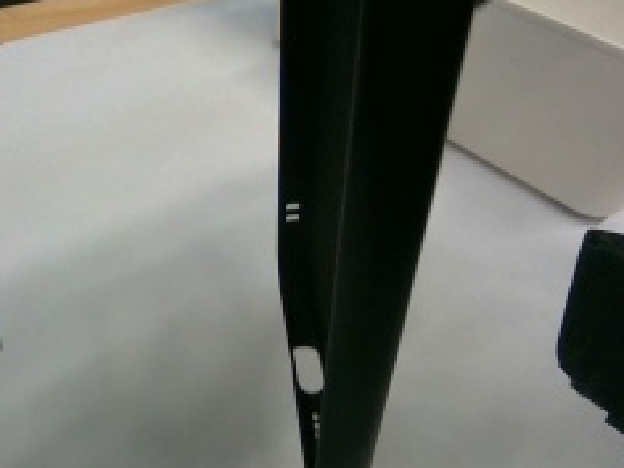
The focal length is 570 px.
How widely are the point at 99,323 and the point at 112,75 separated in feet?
0.68

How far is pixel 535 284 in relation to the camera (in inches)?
12.00

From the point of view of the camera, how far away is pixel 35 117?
31.8 centimetres

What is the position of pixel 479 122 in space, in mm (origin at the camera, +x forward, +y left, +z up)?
(359, -98, 66)

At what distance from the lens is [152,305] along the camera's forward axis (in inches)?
9.49

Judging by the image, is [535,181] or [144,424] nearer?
[144,424]

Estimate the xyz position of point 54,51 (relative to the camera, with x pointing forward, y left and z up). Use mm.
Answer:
(375, 179, 128)

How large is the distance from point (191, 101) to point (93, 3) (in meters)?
0.20

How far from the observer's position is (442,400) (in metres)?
0.24

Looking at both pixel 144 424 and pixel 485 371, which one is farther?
pixel 485 371

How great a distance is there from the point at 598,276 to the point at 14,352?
0.659ft

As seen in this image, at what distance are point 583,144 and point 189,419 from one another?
9.92 inches

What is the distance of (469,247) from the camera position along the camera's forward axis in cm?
31.4

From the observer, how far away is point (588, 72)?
31.0 cm

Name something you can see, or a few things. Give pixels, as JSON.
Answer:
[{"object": "case", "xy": [352, 199]}]

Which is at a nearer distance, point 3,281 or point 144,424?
point 144,424

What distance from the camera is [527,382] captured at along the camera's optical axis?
0.26 meters

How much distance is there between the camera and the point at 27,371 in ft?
0.67
